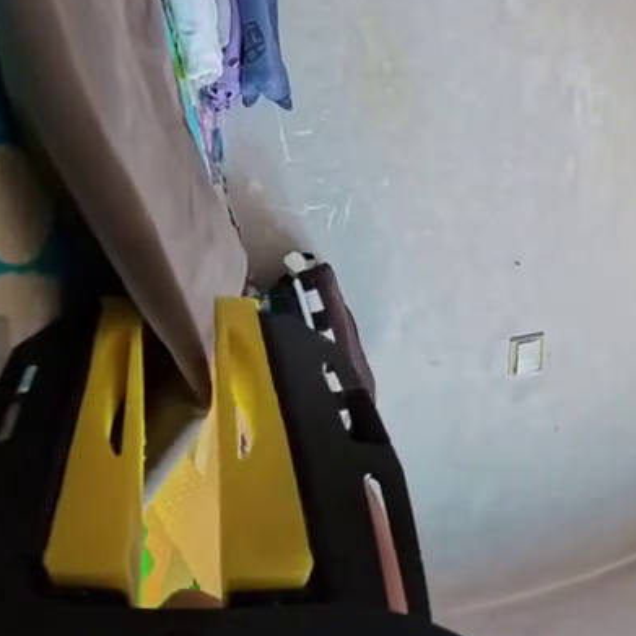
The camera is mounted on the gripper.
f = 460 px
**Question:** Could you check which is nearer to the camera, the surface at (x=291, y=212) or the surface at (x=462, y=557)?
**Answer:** The surface at (x=291, y=212).

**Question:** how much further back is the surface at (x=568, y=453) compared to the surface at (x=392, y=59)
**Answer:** About 461 millimeters.

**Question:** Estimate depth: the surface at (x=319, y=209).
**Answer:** About 1024 millimeters.

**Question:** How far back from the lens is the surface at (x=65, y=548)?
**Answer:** About 55 millimeters.

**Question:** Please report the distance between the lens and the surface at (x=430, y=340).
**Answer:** About 1174 millimeters.

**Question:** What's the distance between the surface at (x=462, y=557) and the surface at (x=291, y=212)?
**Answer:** About 1320 millimeters.

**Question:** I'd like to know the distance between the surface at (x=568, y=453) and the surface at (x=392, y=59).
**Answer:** About 1254 millimeters.

